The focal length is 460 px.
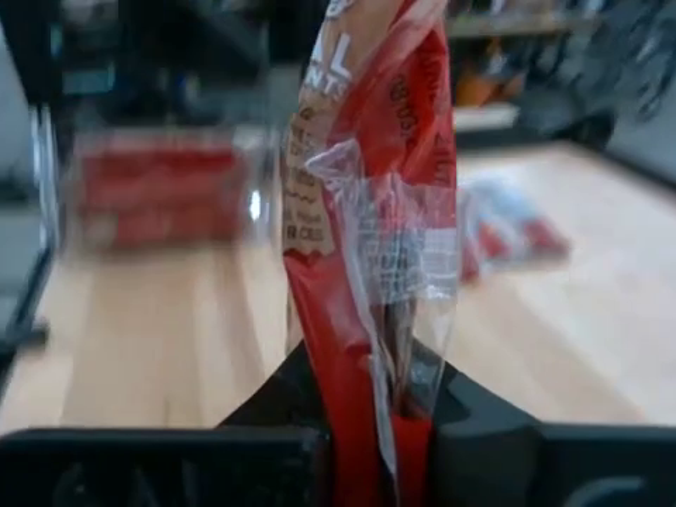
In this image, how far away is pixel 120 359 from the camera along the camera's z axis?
1.077 ft

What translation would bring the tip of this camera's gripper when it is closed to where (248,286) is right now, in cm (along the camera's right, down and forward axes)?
(-8.3, 1.1, 29.8)

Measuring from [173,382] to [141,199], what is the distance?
0.204 metres

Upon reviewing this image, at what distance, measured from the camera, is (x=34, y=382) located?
1.002 ft

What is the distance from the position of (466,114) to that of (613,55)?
312.6 cm

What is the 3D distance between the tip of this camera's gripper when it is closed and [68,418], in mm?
266

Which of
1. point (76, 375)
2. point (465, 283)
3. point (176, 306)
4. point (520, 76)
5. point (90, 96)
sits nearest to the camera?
point (76, 375)

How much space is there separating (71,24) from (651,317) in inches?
24.08

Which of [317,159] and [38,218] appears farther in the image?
[38,218]

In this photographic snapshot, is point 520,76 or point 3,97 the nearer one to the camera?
point 520,76

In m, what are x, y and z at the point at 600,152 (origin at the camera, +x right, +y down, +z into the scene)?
(0.373, -0.144, 0.678)

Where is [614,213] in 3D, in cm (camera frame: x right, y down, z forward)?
(31.6, -4.6, 54.6)

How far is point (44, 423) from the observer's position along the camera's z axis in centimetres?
27.9

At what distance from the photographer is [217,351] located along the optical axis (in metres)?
0.340

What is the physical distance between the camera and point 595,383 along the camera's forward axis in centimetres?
33.1

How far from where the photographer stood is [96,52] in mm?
471

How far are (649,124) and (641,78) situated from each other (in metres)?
0.436

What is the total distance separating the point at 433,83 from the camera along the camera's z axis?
77 millimetres

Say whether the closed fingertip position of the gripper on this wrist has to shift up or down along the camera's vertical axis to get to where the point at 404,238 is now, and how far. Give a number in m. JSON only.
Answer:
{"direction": "up", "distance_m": 0.021}

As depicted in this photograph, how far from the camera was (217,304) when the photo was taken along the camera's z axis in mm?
385

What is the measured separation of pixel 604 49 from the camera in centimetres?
327.7

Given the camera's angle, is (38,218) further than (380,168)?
Yes

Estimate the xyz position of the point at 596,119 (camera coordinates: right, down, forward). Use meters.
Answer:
(0.390, -0.204, 0.722)

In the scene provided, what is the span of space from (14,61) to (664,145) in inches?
135.36

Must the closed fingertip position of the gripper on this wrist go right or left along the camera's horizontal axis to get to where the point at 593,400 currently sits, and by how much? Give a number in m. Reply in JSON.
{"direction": "right", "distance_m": 0.170}

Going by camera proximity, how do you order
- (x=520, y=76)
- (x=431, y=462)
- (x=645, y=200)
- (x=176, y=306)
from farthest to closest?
1. (x=520, y=76)
2. (x=645, y=200)
3. (x=176, y=306)
4. (x=431, y=462)

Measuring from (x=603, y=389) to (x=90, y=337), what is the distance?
38.1cm
